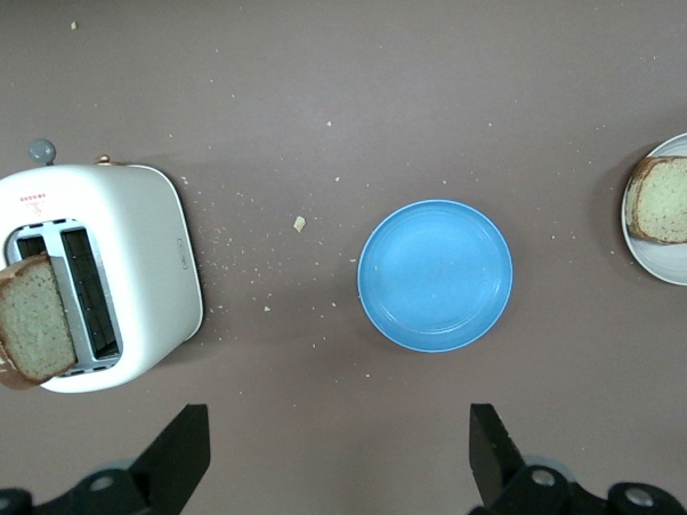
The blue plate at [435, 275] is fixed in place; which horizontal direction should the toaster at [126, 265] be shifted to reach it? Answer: right
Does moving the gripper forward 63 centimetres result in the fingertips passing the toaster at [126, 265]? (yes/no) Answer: yes
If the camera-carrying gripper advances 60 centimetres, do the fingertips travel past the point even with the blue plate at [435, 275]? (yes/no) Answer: yes
